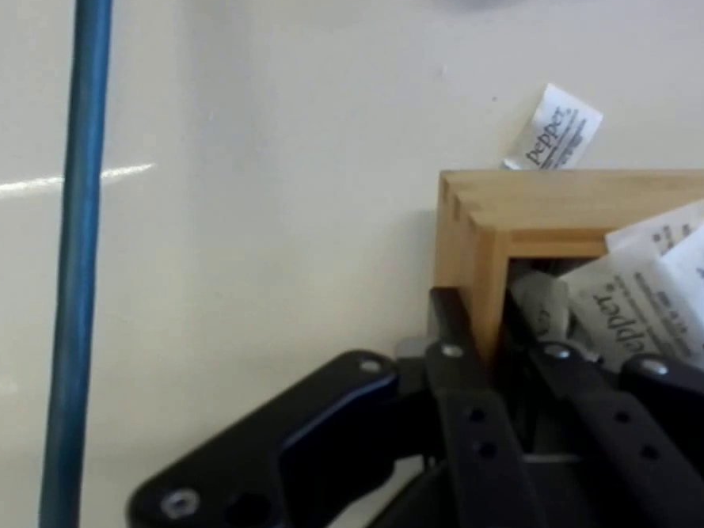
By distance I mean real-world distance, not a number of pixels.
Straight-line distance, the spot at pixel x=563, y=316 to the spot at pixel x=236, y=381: 0.15 m.
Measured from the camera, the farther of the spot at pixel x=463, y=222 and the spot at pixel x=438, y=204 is the spot at pixel x=438, y=204.
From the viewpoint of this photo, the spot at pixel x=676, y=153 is 0.22 m away.
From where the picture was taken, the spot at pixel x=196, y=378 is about 0.24 m away.
